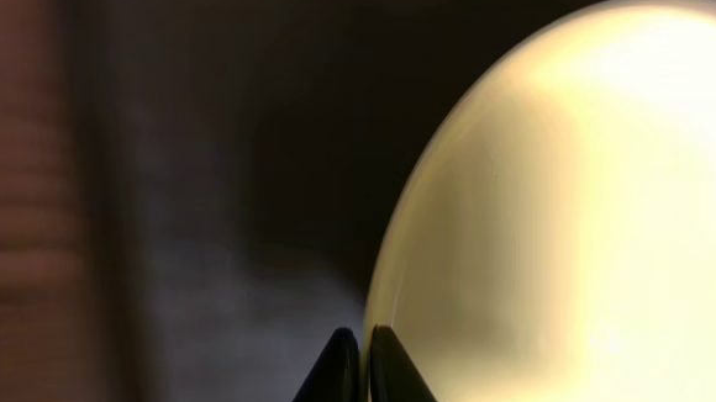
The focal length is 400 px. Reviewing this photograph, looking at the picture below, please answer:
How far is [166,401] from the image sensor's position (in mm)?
134

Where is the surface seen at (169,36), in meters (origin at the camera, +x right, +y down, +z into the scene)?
(-0.064, -0.056, 0.135)

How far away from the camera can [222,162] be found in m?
0.135

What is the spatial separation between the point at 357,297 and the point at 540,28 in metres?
0.112

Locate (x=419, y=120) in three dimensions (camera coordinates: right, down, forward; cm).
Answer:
(2.1, -2.7, 13.7)

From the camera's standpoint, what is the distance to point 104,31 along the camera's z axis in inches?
5.29

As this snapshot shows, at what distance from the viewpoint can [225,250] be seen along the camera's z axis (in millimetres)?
135

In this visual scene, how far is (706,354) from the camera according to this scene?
0.130 m

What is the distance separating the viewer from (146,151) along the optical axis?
0.134 m

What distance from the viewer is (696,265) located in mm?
130

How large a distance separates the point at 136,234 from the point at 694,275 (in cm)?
18.6

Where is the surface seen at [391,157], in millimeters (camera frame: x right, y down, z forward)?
(12, -15, 137)

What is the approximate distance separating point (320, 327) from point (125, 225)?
74mm

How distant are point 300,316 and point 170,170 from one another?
0.066 metres

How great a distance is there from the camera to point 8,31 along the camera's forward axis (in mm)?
136

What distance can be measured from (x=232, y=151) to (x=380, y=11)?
69 mm

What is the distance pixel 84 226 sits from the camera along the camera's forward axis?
13.4cm
